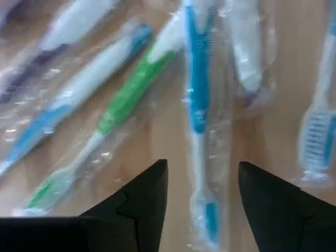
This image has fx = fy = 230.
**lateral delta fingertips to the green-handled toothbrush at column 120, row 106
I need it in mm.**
Something like 45 millimetres to the left.

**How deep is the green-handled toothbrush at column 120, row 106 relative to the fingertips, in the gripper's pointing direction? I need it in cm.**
2.9 centimetres forward.

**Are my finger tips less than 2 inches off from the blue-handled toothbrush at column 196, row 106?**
yes

